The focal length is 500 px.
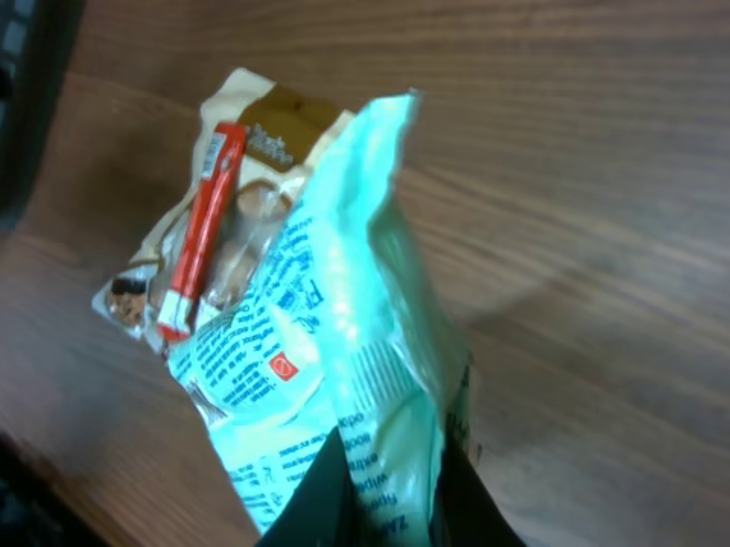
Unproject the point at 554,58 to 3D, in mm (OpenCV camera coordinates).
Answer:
(109, -124, 275)

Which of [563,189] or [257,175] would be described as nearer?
[563,189]

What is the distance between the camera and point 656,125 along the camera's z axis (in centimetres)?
24.6

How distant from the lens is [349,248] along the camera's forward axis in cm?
8.3

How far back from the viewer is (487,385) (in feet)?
0.913

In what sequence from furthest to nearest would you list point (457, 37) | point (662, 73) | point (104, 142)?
point (104, 142)
point (457, 37)
point (662, 73)

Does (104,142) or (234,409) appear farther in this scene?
(104,142)

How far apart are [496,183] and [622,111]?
3.01 inches

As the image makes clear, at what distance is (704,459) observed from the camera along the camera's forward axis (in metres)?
0.223

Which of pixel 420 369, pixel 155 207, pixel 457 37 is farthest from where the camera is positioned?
pixel 155 207

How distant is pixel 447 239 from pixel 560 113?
96mm

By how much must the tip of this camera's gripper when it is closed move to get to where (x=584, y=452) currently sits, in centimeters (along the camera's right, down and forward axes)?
(10.8, 5.9, 15.5)

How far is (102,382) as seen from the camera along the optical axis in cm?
44.6

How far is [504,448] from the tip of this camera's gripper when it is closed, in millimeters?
200

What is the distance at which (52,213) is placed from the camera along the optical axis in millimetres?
508

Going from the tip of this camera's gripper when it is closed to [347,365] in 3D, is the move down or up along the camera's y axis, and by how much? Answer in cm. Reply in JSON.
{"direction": "up", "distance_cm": 2.0}

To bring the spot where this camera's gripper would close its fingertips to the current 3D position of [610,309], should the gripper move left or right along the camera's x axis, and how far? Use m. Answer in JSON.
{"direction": "right", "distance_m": 0.122}

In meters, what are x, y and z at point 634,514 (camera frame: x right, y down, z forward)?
(0.135, 0.120, 0.236)

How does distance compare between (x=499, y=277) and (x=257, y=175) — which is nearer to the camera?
(x=499, y=277)

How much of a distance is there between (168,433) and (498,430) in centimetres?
26.6

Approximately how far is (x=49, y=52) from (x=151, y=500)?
1.418 ft

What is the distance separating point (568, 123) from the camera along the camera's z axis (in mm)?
268

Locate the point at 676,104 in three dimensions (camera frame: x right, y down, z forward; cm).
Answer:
(16.1, -8.8, 24.2)

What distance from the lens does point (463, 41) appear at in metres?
0.305

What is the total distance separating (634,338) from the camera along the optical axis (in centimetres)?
24.3

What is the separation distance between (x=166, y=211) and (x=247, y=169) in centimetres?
11.9

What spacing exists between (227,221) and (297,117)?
87 mm
